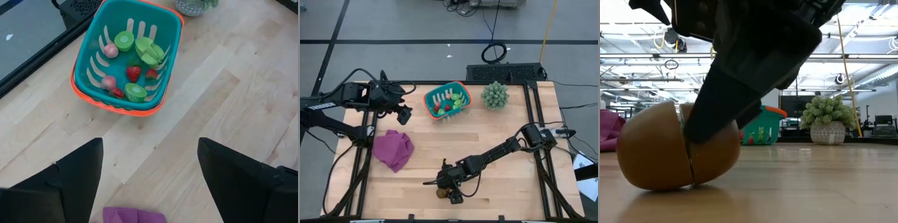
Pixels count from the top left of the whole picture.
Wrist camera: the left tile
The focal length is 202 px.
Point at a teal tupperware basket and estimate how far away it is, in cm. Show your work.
Pixel: (94, 37)
Opposite edges: (82, 43), (172, 68)
Size in the image = sqrt((172 - 82)^2 + (68 - 43)^2) = 93 px
Actual size ≈ 16.3 cm
Distance from the camera = focal length * actual size / size in the image = 202 * 16.3 / 93 = 35.4 cm
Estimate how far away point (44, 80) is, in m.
0.428
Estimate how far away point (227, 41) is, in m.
0.499
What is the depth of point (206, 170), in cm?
9.6
